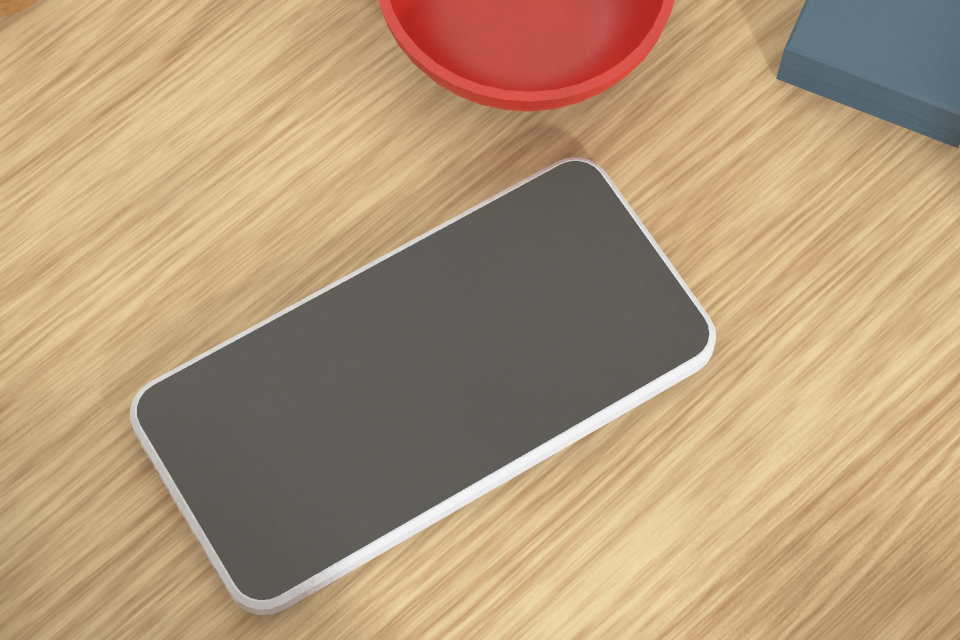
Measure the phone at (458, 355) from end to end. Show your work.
Actual size ≈ 14.8 cm
Edges: (183, 515), (655, 242)
Size in the image = √((655 − 183)² + (515 − 242)²) = 545 px
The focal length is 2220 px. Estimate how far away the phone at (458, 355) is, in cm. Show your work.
Depth = focal length × actual size / size in the image = 2220 × 14.8 / 545 = 60.3 cm
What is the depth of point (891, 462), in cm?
59.2
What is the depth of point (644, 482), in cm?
58.9
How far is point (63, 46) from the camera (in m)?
0.640
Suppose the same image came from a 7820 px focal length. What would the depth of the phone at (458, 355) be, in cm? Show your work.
Depth = focal length × actual size / size in the image = 7820 × 14.8 / 545 = 212.4 cm
